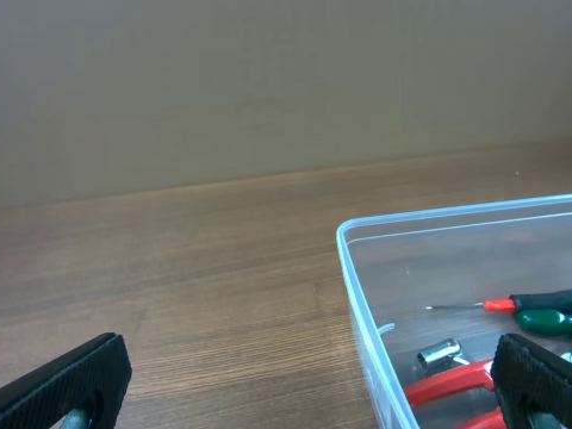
the red pliers distance (gripper tips) ... 20.3 cm.
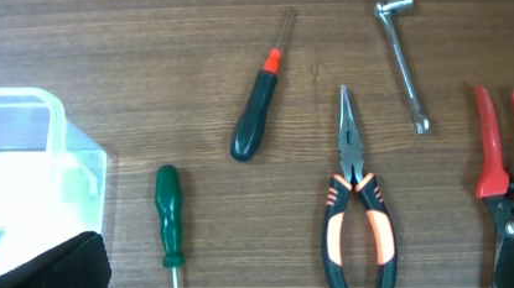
the small metal wrench distance (gripper tips) ... 30.5 cm.
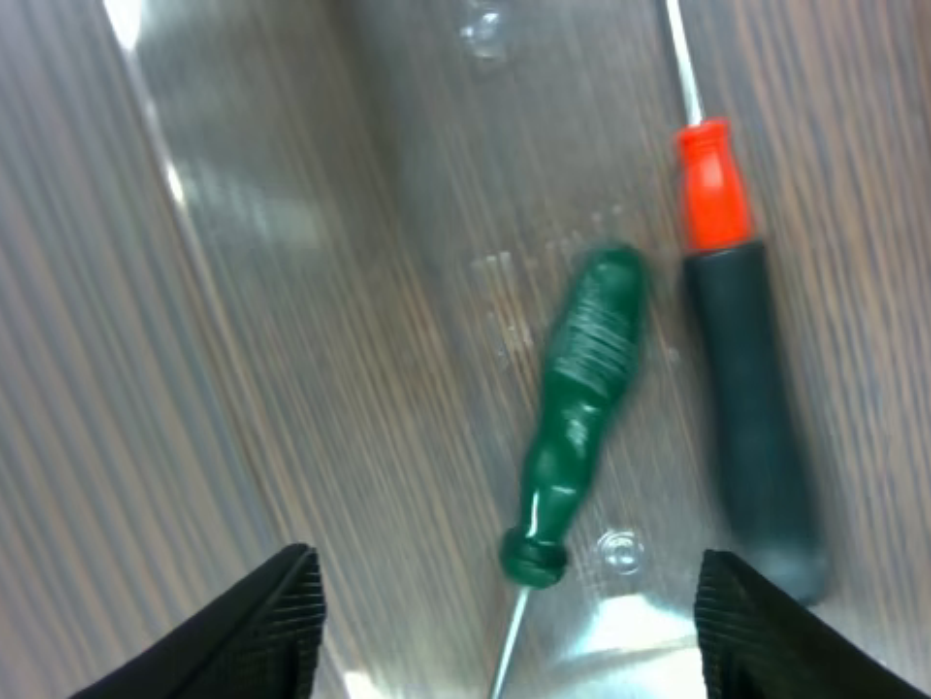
the green screwdriver near (594, 340) distance (gripper tips) ... 5.6 cm.
